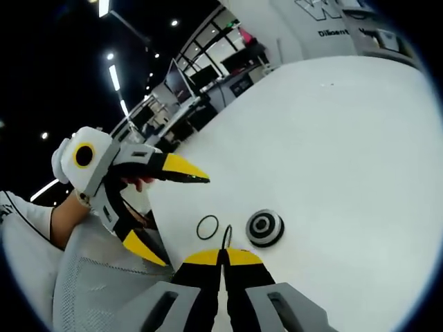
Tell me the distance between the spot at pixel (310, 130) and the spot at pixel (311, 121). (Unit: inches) roughly 1.2 in
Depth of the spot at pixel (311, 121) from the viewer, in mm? roughly 239 mm
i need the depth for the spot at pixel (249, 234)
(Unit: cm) roughly 15.2 cm
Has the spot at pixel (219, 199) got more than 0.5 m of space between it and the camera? no
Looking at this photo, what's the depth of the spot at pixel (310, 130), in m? roughly 0.228 m
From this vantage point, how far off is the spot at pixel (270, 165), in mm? roughly 234 mm
